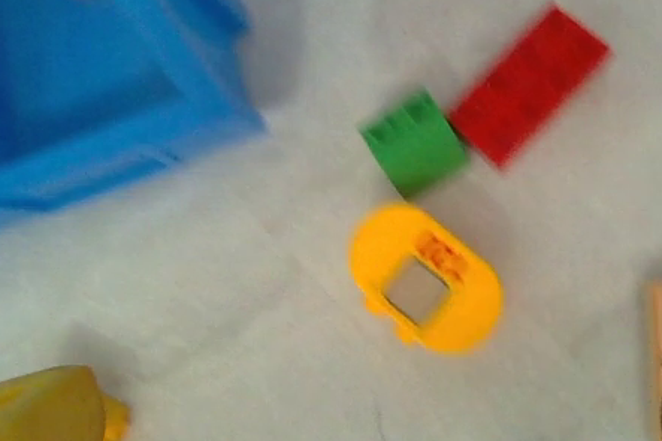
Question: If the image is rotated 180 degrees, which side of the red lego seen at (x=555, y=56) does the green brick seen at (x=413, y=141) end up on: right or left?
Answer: right

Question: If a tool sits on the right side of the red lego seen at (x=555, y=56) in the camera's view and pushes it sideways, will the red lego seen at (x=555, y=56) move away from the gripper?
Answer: no

